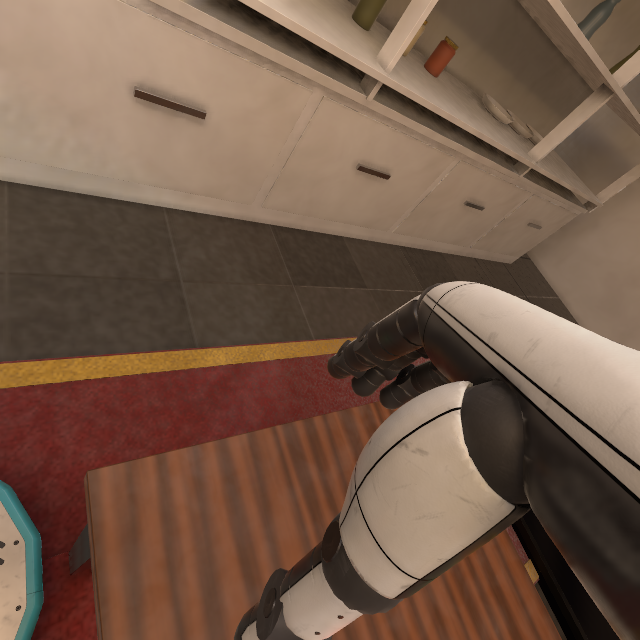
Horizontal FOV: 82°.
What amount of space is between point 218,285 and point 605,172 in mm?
4623

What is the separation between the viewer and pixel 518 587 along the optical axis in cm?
68.2

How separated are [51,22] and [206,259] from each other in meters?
0.942

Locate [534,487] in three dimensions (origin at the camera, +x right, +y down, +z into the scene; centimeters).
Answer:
(4.7, 3.7, 8.1)

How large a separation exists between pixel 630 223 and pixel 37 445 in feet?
17.230

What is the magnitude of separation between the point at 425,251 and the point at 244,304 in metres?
1.962

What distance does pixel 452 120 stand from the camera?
1899 millimetres

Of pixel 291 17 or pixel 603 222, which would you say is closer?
pixel 291 17

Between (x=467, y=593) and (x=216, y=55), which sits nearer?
(x=467, y=593)

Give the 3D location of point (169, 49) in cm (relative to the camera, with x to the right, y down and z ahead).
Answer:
(-51.3, -92.2, 125.0)

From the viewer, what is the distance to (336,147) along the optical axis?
1.864 metres

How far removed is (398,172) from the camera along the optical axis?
219.0cm

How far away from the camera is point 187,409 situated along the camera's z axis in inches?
52.16

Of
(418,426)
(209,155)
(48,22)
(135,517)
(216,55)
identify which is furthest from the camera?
(209,155)

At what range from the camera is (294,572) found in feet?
0.456

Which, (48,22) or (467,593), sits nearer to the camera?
(467,593)

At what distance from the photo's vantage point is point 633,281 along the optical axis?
155.18 inches

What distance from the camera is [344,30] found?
1.590 metres

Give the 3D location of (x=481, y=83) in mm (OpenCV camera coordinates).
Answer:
(1257, -1840, 2856)

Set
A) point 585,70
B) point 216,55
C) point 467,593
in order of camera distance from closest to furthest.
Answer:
point 467,593
point 216,55
point 585,70

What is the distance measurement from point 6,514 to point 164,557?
1.945 ft

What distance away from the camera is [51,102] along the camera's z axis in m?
1.263

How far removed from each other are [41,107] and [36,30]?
0.245m
